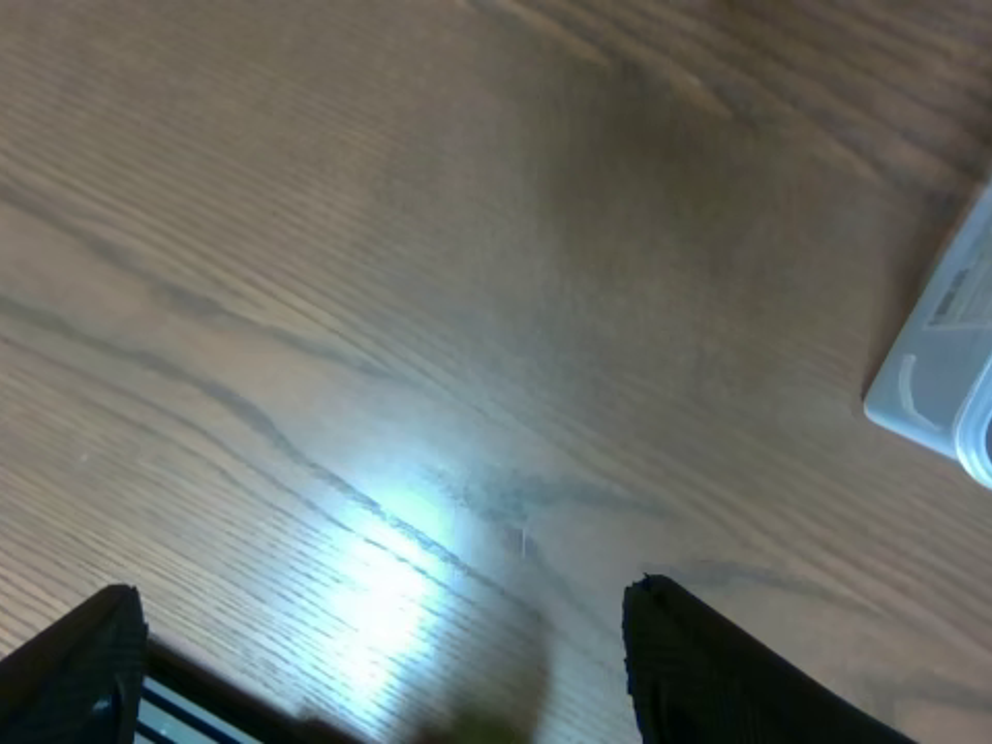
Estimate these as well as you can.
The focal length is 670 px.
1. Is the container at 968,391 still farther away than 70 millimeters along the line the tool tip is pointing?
yep
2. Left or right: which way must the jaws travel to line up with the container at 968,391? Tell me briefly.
right
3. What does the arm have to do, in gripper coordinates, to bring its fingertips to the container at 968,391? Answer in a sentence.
It's 190 millimeters right, 32 millimeters down and 130 millimeters forward in the gripper's frame.
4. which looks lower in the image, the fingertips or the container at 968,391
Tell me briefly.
The fingertips are lower in the image.
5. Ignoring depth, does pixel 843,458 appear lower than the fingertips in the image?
Nope.
